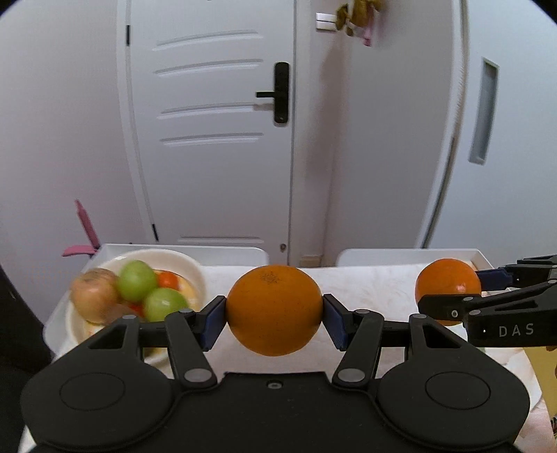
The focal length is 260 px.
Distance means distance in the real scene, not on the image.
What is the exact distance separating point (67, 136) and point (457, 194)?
3.833 ft

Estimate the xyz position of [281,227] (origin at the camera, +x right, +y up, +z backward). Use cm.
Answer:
(3.6, 7.2, -138.0)

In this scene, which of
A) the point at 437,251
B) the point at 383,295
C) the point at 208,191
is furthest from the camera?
the point at 208,191

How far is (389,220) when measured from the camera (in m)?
0.588

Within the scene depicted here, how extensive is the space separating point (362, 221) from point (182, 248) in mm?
597

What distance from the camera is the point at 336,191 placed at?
1.125 metres

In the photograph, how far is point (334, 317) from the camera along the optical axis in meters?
0.117

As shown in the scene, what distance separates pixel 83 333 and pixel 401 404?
345mm

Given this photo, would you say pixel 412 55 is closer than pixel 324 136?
Yes

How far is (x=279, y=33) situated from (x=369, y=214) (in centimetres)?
83.9

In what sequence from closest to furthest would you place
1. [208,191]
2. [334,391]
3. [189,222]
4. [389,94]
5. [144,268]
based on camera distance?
[334,391], [144,268], [389,94], [208,191], [189,222]

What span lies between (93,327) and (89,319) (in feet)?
0.076

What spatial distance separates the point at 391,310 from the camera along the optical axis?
319 millimetres

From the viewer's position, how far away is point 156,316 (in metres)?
0.249

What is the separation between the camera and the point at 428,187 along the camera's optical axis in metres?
0.401

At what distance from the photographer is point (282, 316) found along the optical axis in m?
0.123

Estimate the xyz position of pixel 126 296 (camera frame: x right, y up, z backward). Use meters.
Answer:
(-0.172, -0.064, -0.263)

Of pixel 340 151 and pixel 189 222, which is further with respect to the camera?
pixel 189 222

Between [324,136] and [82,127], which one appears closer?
[82,127]

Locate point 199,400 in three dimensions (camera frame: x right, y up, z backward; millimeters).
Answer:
(-18, -37, -51)

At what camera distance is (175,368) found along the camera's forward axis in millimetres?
63

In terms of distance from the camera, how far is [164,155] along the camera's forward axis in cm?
114.2

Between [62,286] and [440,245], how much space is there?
1134 mm
